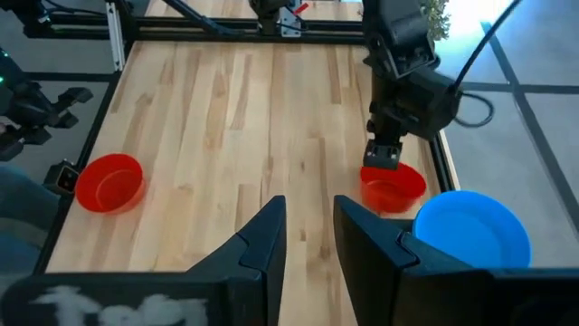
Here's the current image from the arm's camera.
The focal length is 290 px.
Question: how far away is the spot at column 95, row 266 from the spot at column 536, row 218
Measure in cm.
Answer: 183.2 cm.

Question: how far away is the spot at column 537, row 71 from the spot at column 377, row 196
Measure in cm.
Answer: 219.5 cm.

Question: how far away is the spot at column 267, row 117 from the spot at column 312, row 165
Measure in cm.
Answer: 15.4 cm.

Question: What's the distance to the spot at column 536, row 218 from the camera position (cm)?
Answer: 145.0 cm.

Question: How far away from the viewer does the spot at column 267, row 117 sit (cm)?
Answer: 66.4 cm.

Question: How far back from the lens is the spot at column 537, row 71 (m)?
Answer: 1.959 m.

